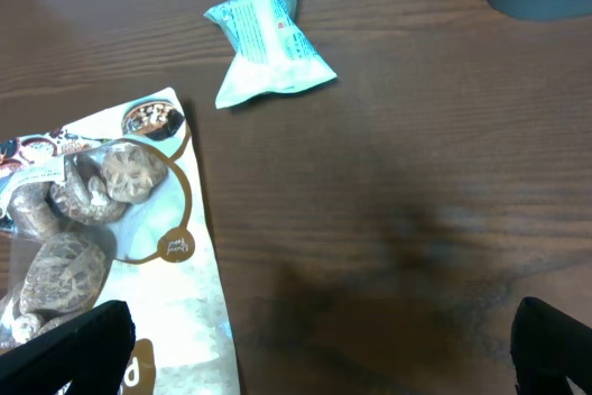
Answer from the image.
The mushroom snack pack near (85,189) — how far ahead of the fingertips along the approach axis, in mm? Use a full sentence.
The forward offset of the mushroom snack pack near (85,189) from the gripper's fingertips along the gripper's axis is 134 mm.
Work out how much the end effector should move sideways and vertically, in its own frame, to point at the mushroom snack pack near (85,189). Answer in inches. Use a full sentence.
Move the gripper 5.4 in to the left and 1.0 in down.
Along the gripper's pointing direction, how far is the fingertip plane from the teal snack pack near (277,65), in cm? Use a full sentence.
Moving straight along its axis, the tool tip reaches the level of the teal snack pack near (277,65) after 19.9 cm.
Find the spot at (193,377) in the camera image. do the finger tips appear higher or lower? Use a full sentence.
In the camera image, the finger tips appear higher than the spot at (193,377).
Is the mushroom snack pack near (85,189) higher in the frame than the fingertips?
Yes.
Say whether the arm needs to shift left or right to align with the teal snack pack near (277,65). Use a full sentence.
The lateral correction needed for the teal snack pack near (277,65) is to the left.
